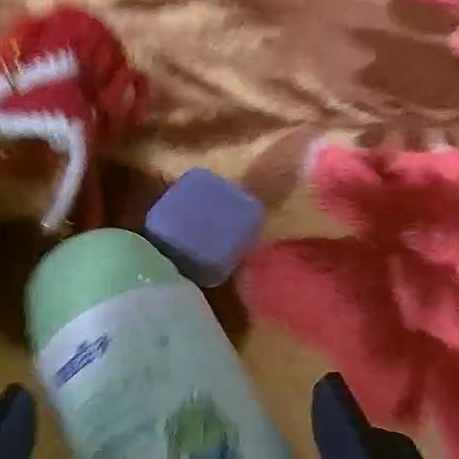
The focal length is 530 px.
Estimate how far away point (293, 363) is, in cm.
15.9
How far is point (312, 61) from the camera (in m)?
0.245
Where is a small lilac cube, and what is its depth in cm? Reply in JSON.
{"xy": [206, 223], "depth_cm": 16.3}
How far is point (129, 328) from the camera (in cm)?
11.3
